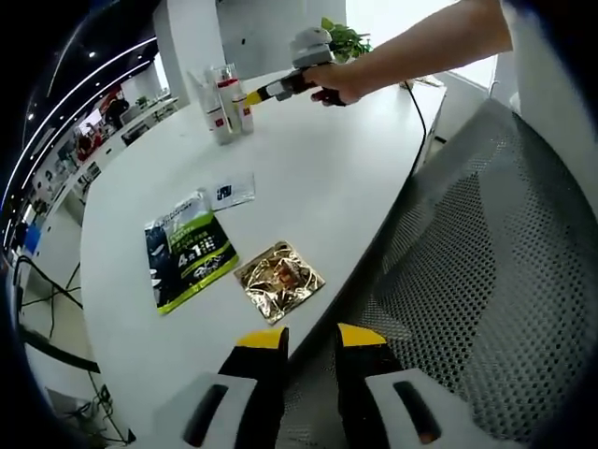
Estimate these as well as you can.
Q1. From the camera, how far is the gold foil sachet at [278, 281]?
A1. 6.9 in

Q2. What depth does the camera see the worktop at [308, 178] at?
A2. 10.1 in

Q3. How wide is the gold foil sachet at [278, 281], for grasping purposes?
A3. 2.4 in

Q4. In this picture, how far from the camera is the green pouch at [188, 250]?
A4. 7.8 in

